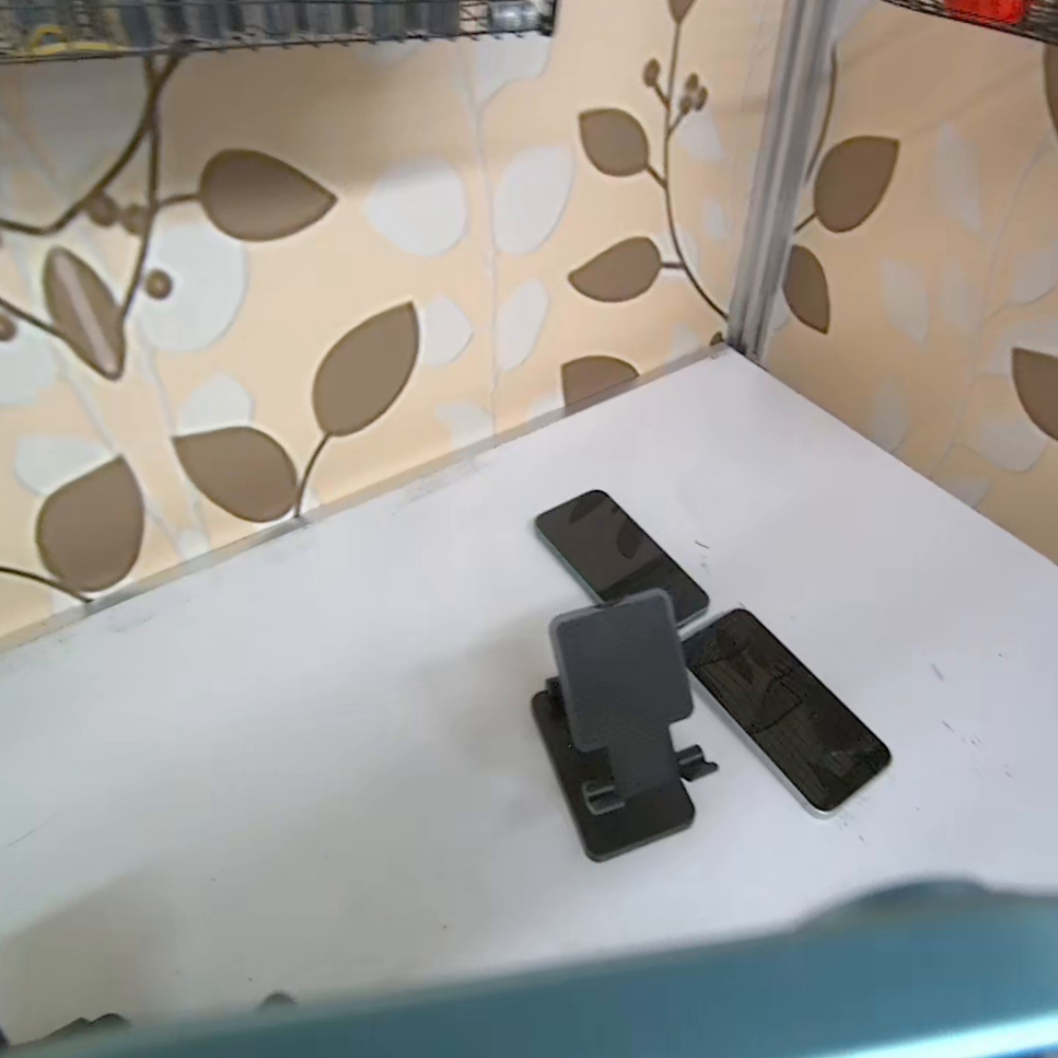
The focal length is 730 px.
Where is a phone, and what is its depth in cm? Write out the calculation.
Position in the image: (775, 698)
Edge pixels: (701, 629), (859, 787)
Apparent size = sqrt((859 - 701)^2 + (787 - 629)^2) = 223 px
Actual size ≈ 14.2 cm
Depth = focal length * actual size / apparent size = 730 * 14.2 / 223 = 46.5 cm
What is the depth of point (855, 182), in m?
0.678
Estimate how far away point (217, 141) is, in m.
0.436
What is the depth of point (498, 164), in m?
0.552
